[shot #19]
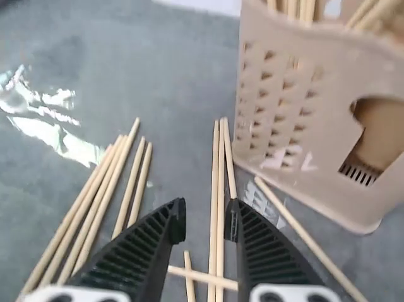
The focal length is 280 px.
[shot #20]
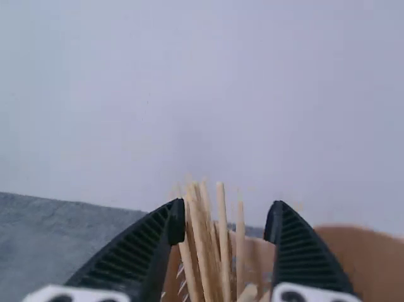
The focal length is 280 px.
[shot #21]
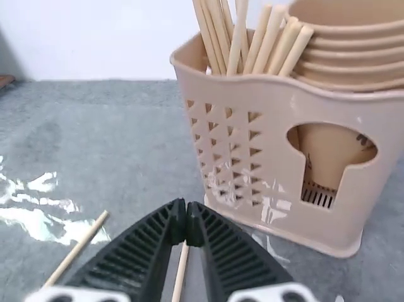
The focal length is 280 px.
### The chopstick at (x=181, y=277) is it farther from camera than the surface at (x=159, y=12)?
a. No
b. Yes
a. No

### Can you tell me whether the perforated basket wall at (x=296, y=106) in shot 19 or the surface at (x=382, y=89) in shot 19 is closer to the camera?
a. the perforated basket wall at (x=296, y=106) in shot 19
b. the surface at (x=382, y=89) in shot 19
b. the surface at (x=382, y=89) in shot 19

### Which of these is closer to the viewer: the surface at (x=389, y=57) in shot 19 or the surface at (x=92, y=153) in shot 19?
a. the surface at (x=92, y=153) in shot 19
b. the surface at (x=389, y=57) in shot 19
b. the surface at (x=389, y=57) in shot 19

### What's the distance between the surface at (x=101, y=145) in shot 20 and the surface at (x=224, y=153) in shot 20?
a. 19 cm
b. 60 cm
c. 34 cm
a. 19 cm

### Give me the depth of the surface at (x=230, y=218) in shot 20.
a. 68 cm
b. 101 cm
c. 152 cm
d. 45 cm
d. 45 cm

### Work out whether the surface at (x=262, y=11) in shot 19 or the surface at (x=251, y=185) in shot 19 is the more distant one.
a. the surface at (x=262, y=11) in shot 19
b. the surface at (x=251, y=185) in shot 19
b. the surface at (x=251, y=185) in shot 19

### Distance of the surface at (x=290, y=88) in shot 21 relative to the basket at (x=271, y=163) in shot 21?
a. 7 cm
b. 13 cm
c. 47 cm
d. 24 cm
a. 7 cm

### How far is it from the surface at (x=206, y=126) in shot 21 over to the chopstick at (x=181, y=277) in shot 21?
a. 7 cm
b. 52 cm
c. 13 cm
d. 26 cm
c. 13 cm

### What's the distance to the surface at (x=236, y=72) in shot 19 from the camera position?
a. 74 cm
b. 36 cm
b. 36 cm

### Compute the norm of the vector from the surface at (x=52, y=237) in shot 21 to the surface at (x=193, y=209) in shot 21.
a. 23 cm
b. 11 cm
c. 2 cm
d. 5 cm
a. 23 cm

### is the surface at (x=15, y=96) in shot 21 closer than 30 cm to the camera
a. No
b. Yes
a. No

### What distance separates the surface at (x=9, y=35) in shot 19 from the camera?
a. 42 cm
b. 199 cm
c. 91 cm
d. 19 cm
a. 42 cm

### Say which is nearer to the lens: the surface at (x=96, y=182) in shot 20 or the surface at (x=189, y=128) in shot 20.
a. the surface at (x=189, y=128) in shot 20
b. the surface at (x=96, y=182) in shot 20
a. the surface at (x=189, y=128) in shot 20

